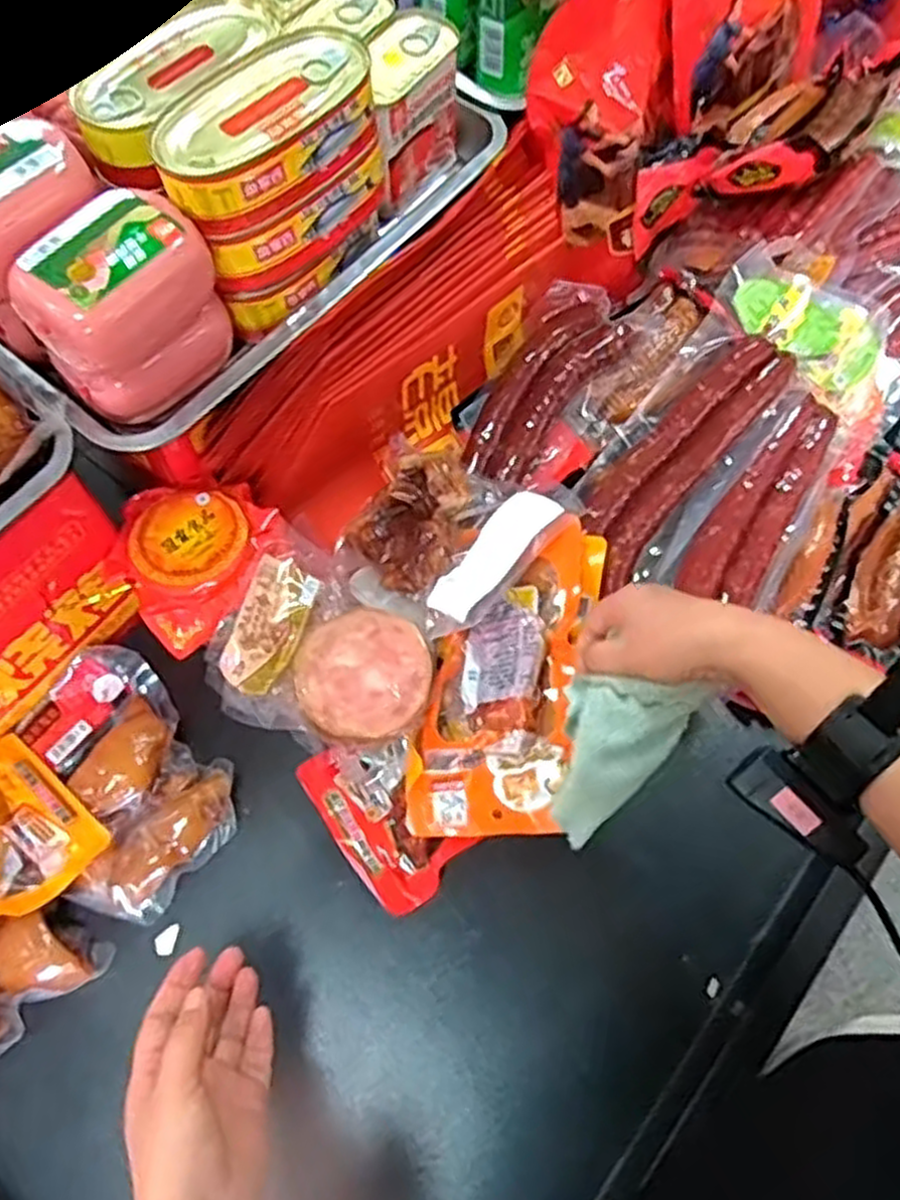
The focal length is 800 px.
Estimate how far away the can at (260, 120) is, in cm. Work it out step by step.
Endpoints: (166, 192), (368, 57)
Actual size ≈ 14.2 cm
Size in the image = √((368 - 166)² + (192 - 57)²) = 243 px
Depth = focal length · actual size / size in the image = 800 · 14.2 / 243 = 46.7 cm
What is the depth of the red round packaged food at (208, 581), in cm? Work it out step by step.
Endpoints: (120, 540), (289, 540)
Actual size ≈ 12.3 cm
Size in the image = 289 - 120 = 169 px
Depth = focal length · actual size / size in the image = 800 · 12.3 / 169 = 58.2 cm
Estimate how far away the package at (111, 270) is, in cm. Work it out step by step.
Endpoints: (37, 340), (190, 221)
Actual size ≈ 11.1 cm
Size in the image = √((190 - 37)² + (340 - 221)²) = 194 px
Depth = focal length · actual size / size in the image = 800 · 11.1 / 194 = 45.8 cm
